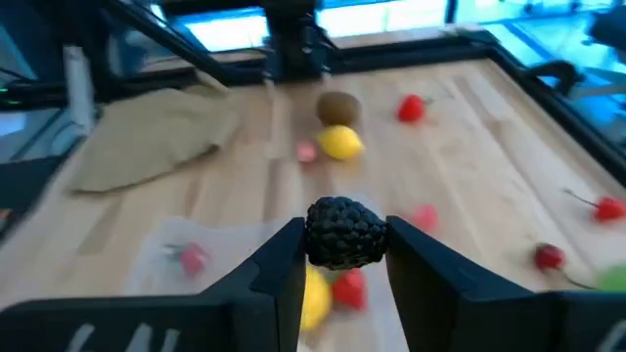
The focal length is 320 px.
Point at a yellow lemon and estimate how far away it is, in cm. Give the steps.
Position in the image: (337, 138)
Edges: (323, 150), (356, 134)
Apparent size = sqrt((356 - 323)^2 + (150 - 134)^2) = 37 px
Physical size ≈ 4.7 cm
Depth = focal length * physical size / apparent size = 320 * 4.7 / 37 = 40.6 cm
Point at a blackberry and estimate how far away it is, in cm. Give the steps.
Position in the image: (346, 230)
Edges: (346, 198), (346, 269)
Apparent size = 269 - 198 = 71 px
Physical size ≈ 2.3 cm
Depth = focal length * physical size / apparent size = 320 * 2.3 / 71 = 10.4 cm
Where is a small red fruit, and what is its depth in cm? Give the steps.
Position in the image: (412, 108)
Edges: (411, 95), (411, 120)
Apparent size = 120 - 95 = 25 px
Physical size ≈ 3.7 cm
Depth = focal length * physical size / apparent size = 320 * 3.7 / 25 = 47.4 cm
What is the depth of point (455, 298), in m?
0.061
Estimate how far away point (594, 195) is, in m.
0.359
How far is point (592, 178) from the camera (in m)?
0.377
